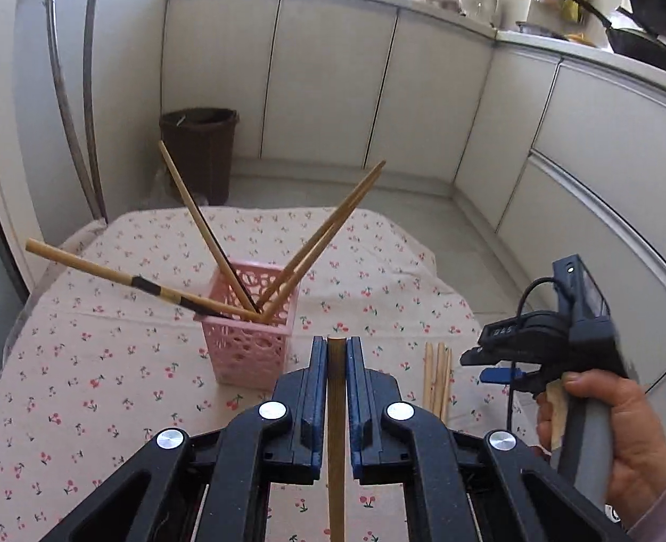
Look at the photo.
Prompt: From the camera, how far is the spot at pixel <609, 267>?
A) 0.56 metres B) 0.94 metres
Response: A

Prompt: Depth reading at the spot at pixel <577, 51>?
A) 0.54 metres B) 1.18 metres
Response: A

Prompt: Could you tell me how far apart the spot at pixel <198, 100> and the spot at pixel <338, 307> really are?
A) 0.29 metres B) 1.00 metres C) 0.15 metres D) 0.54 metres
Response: B

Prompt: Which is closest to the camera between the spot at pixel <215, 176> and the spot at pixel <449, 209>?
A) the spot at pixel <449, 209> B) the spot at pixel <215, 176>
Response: B

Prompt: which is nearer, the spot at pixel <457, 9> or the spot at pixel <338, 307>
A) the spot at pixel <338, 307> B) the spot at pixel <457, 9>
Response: A

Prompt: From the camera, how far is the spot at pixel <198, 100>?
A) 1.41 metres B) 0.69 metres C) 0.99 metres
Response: C

